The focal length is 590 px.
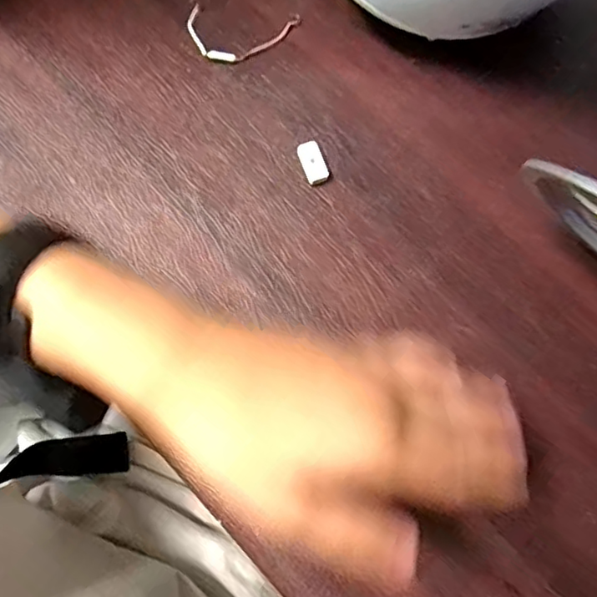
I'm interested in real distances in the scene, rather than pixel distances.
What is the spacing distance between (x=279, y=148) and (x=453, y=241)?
12.2 centimetres

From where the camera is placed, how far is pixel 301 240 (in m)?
0.362

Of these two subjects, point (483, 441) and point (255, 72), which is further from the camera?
point (255, 72)

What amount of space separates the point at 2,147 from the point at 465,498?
0.334 metres

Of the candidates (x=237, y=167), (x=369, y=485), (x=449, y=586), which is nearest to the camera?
(x=369, y=485)

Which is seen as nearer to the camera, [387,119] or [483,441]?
[483,441]

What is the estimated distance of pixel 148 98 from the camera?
38.5 cm

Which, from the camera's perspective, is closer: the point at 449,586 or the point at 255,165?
the point at 449,586

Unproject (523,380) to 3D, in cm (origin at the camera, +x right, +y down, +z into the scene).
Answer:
(12.8, 4.7, 34.6)

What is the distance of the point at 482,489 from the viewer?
0.238 meters

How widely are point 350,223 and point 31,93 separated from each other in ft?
0.725

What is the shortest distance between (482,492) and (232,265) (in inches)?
7.39

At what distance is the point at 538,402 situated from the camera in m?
0.343

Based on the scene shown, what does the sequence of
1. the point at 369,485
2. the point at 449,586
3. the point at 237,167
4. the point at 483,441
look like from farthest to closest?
the point at 237,167 > the point at 449,586 > the point at 483,441 > the point at 369,485

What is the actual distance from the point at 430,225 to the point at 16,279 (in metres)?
0.239

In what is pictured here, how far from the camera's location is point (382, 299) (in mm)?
352

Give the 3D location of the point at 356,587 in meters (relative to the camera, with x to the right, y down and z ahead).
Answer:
(0.030, 0.150, 0.304)

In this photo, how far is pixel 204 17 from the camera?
0.402 m

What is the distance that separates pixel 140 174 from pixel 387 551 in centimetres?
26.3

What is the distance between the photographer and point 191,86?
0.389 metres

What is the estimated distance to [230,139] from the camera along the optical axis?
37.7 cm

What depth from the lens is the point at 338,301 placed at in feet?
1.149

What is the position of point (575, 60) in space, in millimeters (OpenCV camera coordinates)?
(178, -153, 402)
